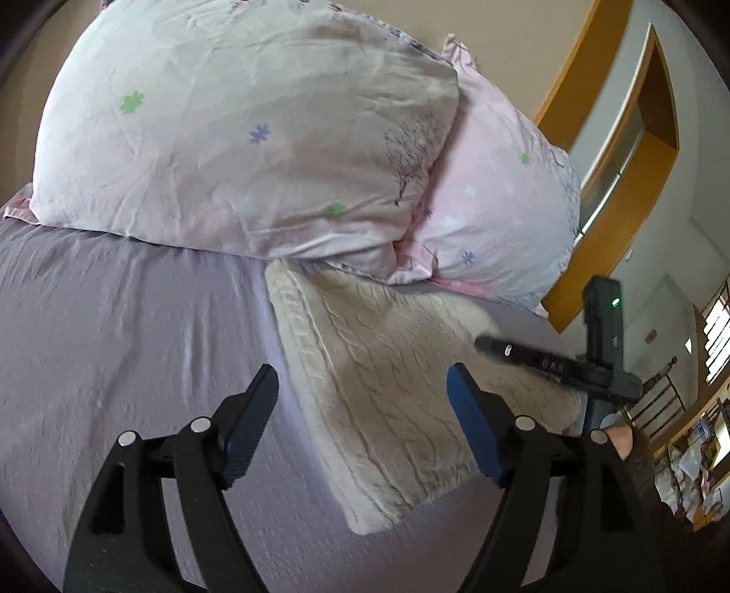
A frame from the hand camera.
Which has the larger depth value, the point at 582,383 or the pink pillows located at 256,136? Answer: It's the pink pillows located at 256,136.
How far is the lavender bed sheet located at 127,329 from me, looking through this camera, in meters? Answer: About 0.152 m.
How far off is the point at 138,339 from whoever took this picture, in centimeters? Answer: Roughly 15.3 cm from the viewpoint.
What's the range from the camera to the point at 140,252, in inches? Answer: It's 8.2 in away.
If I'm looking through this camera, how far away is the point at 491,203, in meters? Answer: Around 0.375 m.
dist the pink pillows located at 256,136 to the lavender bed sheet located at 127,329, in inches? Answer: Roughly 7.5 in.
